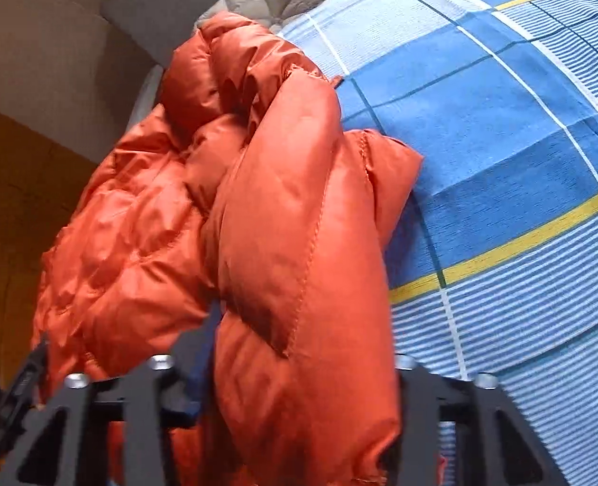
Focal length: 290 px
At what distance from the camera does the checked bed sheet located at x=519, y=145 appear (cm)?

Maybe 10.6 cm.

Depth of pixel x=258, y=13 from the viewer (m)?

0.526 m from the camera.

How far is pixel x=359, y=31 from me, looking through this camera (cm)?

The depth is 18.9 cm.

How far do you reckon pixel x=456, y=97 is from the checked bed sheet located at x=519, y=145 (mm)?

It comes to 47 mm.

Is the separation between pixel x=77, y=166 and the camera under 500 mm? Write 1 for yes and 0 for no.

0

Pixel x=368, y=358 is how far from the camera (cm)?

Looks like 7.0 cm.

